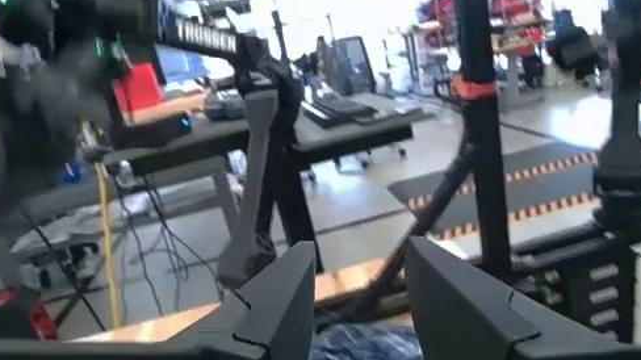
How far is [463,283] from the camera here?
0.251 ft

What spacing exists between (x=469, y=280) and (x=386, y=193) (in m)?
3.090

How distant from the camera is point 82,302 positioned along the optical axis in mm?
2406

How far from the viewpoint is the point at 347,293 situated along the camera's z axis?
70.5cm

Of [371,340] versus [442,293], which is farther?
[371,340]

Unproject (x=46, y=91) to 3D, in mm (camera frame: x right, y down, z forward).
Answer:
(-226, -73, 353)

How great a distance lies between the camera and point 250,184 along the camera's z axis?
0.636 meters

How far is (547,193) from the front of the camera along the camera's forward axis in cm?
247.3

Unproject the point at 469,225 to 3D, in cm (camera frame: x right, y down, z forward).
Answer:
(85.1, 25.9, 241.1)

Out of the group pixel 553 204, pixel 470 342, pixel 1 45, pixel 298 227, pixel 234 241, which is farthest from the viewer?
pixel 553 204

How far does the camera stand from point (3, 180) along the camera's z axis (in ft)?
1.127

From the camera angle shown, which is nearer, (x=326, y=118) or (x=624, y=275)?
(x=624, y=275)

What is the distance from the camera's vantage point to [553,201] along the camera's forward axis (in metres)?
2.368

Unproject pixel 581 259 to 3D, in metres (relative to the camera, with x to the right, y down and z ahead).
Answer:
(0.413, 0.126, 0.661)

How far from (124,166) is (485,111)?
2.554ft

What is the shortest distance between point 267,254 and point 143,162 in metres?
0.488

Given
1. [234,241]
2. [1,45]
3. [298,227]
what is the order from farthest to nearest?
[298,227] → [234,241] → [1,45]

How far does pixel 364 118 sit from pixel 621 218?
60.0cm

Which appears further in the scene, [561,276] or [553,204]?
[553,204]

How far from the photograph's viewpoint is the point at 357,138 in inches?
40.75

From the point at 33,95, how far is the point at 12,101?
1.6cm

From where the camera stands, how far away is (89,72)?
415mm

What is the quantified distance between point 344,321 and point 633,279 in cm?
47.9
